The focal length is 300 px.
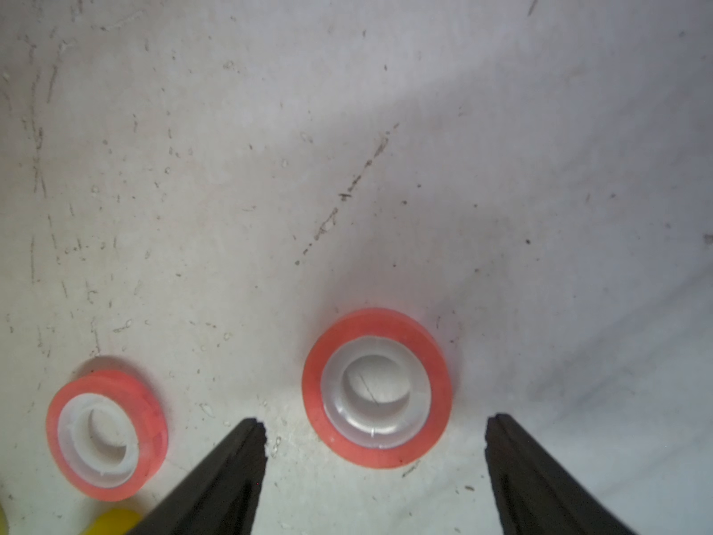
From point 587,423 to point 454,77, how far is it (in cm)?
12.1

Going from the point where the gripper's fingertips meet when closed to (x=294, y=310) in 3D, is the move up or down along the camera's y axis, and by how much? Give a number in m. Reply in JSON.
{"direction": "up", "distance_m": 0.033}

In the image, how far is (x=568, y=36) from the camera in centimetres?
9.0

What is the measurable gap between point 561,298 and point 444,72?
82 mm

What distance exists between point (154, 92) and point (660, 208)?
18.4cm

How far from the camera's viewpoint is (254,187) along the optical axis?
116 millimetres

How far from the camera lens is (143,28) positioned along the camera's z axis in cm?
11.7

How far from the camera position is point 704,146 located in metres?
0.086

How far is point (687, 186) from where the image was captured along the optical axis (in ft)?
0.288

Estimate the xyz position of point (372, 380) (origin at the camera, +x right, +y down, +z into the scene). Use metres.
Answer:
(0.007, 0.040, 0.116)

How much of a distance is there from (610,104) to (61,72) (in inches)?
8.06

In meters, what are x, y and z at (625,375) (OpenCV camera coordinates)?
(0.092, 0.034, 0.098)

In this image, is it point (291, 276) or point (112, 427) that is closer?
point (291, 276)

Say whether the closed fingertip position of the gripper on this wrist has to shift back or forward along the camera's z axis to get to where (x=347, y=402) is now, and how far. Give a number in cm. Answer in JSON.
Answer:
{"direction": "forward", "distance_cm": 2.4}

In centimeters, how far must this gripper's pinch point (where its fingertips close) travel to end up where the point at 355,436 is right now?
2.5

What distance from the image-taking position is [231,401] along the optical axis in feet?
0.426

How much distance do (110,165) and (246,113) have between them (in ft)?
0.205

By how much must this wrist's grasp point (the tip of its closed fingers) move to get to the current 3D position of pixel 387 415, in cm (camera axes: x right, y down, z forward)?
(0.6, 0.5, 2.1)

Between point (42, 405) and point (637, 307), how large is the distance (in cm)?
25.2

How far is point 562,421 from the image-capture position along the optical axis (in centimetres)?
10.4

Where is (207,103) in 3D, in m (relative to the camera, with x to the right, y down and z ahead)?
(-0.056, -0.058, 0.116)

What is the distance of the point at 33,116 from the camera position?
0.131 m

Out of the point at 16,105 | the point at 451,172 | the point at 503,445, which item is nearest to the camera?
the point at 503,445

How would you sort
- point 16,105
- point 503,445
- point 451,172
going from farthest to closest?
point 16,105, point 451,172, point 503,445

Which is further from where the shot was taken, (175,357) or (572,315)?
(175,357)

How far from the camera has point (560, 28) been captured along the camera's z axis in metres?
0.090
